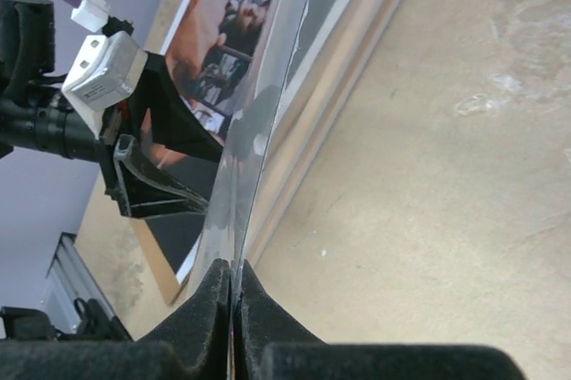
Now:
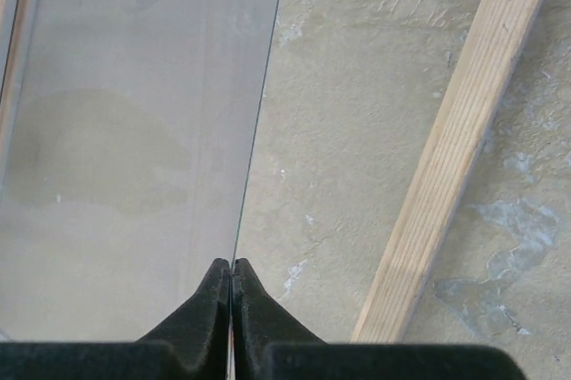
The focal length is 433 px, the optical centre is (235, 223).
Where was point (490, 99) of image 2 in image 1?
out of view
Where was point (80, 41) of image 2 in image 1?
[385, 126]
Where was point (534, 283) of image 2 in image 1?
out of view
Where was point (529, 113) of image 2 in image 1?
out of view
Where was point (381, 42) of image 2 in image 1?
out of view
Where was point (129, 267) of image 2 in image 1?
[383, 338]
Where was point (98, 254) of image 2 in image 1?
[352, 315]
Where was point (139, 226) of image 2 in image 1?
[405, 306]
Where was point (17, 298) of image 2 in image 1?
hidden
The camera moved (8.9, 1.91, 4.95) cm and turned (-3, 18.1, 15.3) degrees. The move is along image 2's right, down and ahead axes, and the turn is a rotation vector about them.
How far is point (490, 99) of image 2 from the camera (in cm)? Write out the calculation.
In image 1: out of view, so can't triangulate
Estimated depth ≈ 15.7 cm
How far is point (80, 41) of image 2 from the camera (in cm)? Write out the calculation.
In image 1: (385, 126)
Lens distortion: small
With the camera's turn undone = (385, 126) rotated by (3, -18.1, -15.3) degrees = (213, 90)
Disparity in x = 213 − 80 = 133 px
Pixels from centre = 213 − 235 = -22 px
Depth = (focal length × move right − pixels from centre × move ahead) ÷ disparity = (433 × 8.9 − (-22) × 4.95) ÷ 133 = (3853.7 − (-108.9)) ÷ 133 = 3962.6 ÷ 133 = 29.8 cm
